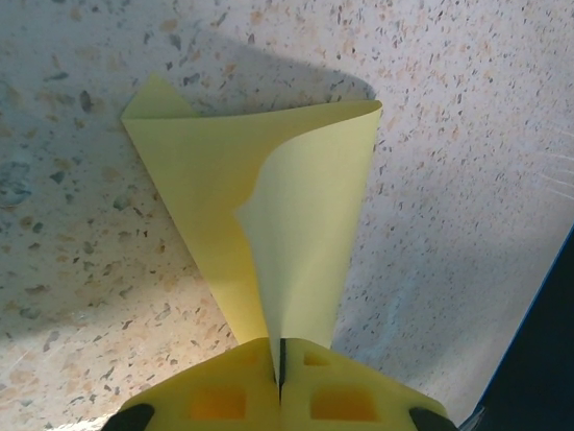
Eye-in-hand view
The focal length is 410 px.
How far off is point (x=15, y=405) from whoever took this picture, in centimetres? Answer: 8.7 cm
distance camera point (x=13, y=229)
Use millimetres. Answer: 72 mm
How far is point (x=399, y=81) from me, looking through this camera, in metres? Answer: 0.138 m
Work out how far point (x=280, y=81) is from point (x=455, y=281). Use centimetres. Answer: 22.6 cm
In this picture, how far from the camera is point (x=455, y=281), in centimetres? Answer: 27.9 cm
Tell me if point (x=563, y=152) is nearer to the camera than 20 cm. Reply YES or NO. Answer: NO
